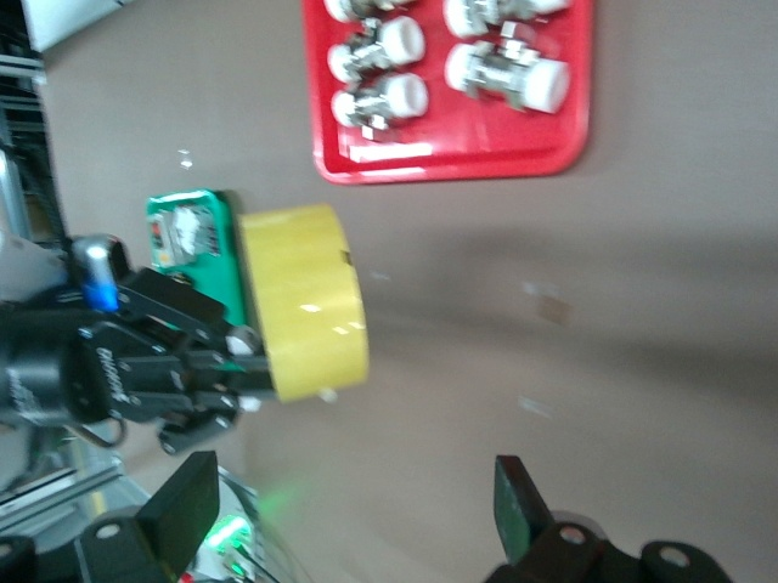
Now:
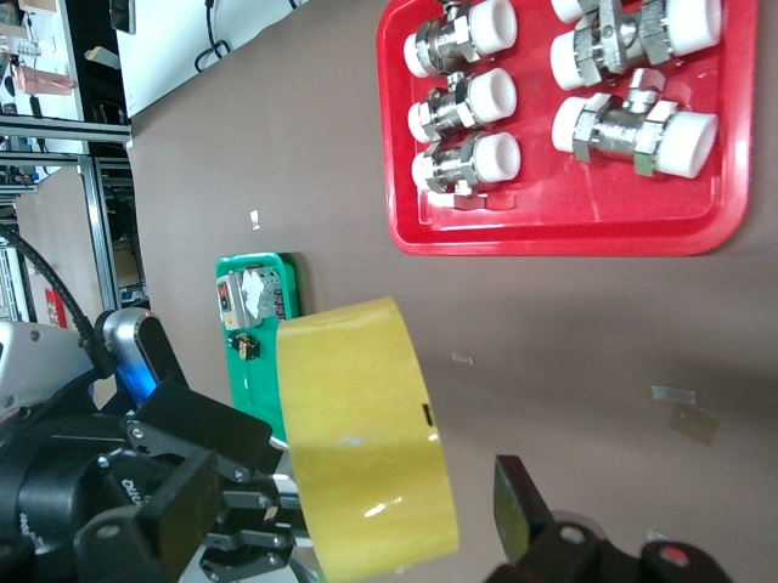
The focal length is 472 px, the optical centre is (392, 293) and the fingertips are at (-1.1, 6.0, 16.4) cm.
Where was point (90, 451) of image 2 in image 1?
[74, 324]
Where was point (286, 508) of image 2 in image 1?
[234, 370]
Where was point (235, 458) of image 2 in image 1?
[201, 320]
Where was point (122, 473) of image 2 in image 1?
[102, 340]
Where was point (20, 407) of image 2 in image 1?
[4, 300]
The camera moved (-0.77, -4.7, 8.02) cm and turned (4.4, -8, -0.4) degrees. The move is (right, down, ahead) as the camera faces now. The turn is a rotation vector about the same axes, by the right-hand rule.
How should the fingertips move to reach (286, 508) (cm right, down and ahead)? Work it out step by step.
In image 1: (234, 370)
Lens distortion: small
Corrected for the turn = (234, 370) rotated by (-4.4, 8, 0.4) degrees = (302, 403)
Shift in y = 403 − 508 = -105 px
Pixels from centre = 403 − 293 = 110 px
Depth = (focal length × move down − pixels from centre × move ahead) / shift = (472 × (-4.7) − 110 × 8.02) / (-105) = (-2218.4 − 882.2) / (-105) = -3100.6 / (-105) = 29.5 cm
Right of the camera ≈ -6.7 cm
Down from the camera ≈ 13.6 cm
From the fingertips = (right, down, depth) − fingertips = (-6.7, 13.6, 29.5) − (-1.1, 6.0, 16.4) = (-5.6, 7.6, 13.1) cm
Between the fingers? no
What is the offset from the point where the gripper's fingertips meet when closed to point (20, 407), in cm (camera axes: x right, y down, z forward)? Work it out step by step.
In image 1: (4, 300)
Lens distortion: small
Corrected for the turn = (4, 300) rotated by (-4.4, 8, 0.4) degrees = (102, 332)
Shift in x = 102 − 20 = 82 px
Pixels from centre = 102 − 392 = -290 px
Depth = (focal length × move right − pixels from centre × move ahead) / shift = (472 × (-0.77) − (-290) × 8.02) / 82 = (-363.44 − (-2325.8)) / 82 = 1962.36 / 82 = 23.9 cm
Right of the camera ≈ -19.1 cm
Down from the camera ≈ 5.9 cm
From the fingertips = (right, down, depth) − fingertips = (-19.1, 5.9, 23.9) − (-1.1, 6.0, 16.4) = (-18.0, -0.1, 7.5) cm
Between the fingers? no
